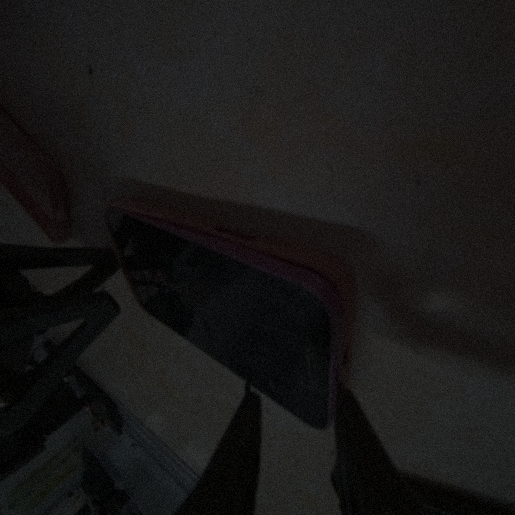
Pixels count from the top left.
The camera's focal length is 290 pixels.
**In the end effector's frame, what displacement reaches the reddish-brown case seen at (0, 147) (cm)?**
25.2 centimetres to the left, 5.2 centimetres up and 19.8 centimetres forward from the fingertips.

